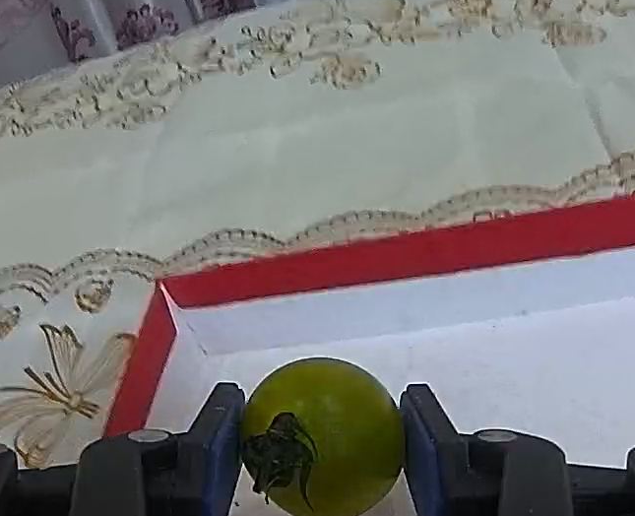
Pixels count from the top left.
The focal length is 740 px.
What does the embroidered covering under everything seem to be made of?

Cream-coloured fabric

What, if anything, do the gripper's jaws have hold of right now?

The jaws are holding a round green fruit that looks like an unripe tomato.

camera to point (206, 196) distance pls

12.6 inches

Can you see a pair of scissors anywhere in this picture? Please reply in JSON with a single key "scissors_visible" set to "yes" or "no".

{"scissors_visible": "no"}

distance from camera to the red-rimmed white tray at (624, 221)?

7.9 inches

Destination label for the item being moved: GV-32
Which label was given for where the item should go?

The item should go to the place labelled GV-32.

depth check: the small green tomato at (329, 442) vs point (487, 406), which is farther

point (487, 406)

